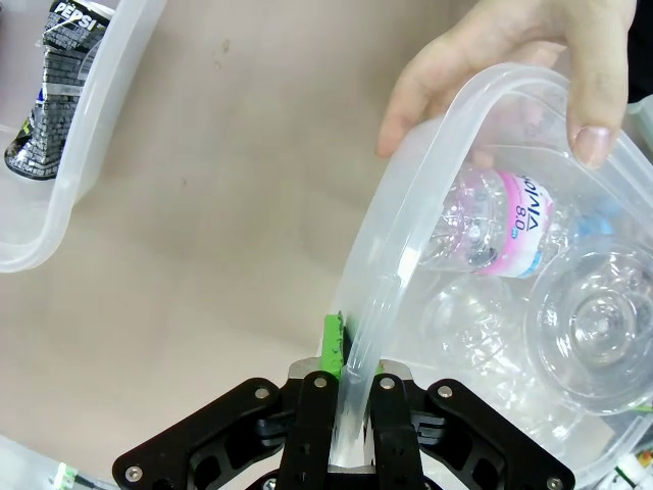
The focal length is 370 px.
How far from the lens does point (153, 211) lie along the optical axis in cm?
23.3

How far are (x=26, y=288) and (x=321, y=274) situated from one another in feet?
0.790

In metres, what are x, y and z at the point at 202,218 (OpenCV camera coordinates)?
(-0.084, -0.021, 0.242)

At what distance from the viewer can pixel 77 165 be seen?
12.5 centimetres

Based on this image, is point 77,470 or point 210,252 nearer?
point 210,252

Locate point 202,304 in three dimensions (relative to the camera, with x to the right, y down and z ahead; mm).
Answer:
(-91, 40, 260)

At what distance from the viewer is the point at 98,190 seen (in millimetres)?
219

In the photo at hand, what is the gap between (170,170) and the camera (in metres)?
0.227

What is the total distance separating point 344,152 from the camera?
0.248 m

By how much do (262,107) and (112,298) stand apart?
17.6 centimetres

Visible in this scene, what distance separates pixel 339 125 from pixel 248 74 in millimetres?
70

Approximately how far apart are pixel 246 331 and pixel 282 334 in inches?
1.10

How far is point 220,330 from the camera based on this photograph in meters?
0.270

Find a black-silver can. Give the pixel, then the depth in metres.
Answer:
[55, 81], 0.146 metres

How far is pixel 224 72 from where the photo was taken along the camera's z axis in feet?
0.704

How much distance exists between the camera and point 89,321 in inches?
9.63

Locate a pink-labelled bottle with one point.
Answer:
(499,224)

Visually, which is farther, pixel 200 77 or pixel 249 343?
pixel 249 343

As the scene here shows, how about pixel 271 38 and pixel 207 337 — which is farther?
pixel 207 337
